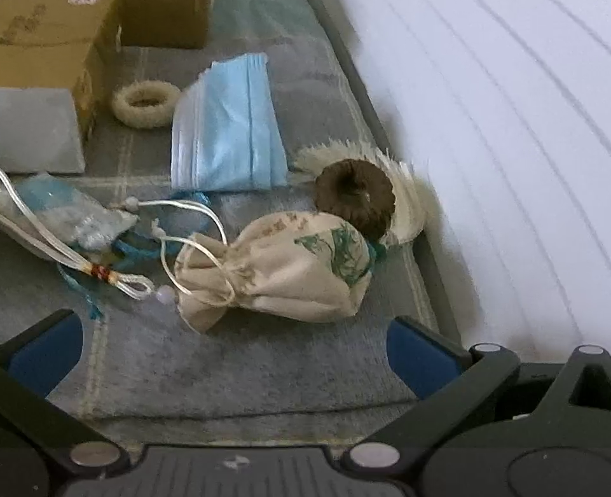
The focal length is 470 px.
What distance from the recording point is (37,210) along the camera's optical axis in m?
0.192

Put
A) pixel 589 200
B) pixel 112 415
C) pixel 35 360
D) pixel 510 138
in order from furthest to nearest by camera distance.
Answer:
pixel 510 138 → pixel 112 415 → pixel 589 200 → pixel 35 360

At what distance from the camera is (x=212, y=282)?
0.592 feet

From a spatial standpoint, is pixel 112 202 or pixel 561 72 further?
pixel 112 202

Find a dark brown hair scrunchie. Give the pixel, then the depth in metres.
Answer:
(355,195), 0.251 metres

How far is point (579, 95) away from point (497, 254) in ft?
0.269

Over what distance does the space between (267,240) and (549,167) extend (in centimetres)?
11.8

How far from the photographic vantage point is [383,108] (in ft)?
1.065

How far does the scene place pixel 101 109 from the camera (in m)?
0.263

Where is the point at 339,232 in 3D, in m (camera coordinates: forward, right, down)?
(0.193, 0.014, -0.006)

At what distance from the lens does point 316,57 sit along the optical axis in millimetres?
343

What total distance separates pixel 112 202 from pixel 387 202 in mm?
143

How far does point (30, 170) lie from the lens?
23.1cm

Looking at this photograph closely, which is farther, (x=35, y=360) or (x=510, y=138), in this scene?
(x=510, y=138)

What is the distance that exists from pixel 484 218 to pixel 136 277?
0.522 feet

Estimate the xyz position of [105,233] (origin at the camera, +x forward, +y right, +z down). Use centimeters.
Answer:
(19.2, -8.5, -0.6)

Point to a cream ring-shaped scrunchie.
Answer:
[146,104]

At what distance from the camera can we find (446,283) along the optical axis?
0.246 metres

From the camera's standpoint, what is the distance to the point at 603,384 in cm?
7.8
